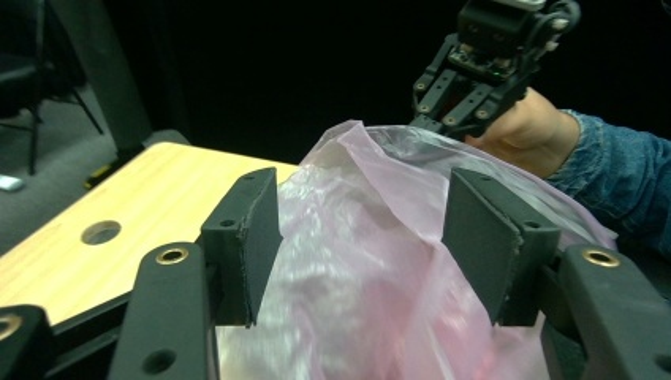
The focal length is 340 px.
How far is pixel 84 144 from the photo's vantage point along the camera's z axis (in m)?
1.878

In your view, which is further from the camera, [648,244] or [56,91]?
[56,91]

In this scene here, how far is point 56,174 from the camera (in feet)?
5.414

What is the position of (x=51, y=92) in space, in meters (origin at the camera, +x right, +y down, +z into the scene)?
(-1.832, -0.630, 2.194)

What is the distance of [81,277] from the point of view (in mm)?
422

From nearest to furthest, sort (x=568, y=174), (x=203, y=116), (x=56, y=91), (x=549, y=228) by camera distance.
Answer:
(x=549, y=228) → (x=568, y=174) → (x=203, y=116) → (x=56, y=91)

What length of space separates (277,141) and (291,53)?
14.97 inches

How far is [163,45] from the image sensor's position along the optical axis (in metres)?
1.325

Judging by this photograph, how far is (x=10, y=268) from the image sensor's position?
428mm

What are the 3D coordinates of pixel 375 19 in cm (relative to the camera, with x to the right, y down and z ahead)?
(12.4, -52.8, 105.8)

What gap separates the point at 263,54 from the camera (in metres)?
1.227

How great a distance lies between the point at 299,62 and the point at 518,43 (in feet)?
3.488

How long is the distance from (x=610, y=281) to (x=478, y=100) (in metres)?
0.201

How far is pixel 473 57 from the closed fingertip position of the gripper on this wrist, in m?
0.199

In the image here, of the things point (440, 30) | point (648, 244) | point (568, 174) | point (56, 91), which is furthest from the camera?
point (56, 91)

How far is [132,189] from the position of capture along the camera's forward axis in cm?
56.4

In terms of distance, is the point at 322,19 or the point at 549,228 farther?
the point at 322,19

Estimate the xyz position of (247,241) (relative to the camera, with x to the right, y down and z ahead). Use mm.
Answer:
(-20, 12, 78)

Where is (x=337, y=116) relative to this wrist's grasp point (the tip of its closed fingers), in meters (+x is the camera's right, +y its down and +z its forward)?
(-0.002, -0.280, 1.180)

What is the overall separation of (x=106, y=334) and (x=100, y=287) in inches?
16.99

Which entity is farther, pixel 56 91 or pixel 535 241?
pixel 56 91

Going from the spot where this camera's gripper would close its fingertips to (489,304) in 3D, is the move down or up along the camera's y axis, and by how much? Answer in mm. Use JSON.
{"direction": "down", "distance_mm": 27}

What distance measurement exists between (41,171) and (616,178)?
217.1 cm

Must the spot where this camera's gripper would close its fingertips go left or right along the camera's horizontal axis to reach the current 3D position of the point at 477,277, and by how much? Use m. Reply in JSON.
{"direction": "right", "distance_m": 0.028}

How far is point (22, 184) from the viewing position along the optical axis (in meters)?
1.558

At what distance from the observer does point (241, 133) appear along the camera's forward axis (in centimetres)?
147.0

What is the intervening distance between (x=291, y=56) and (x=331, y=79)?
160 millimetres
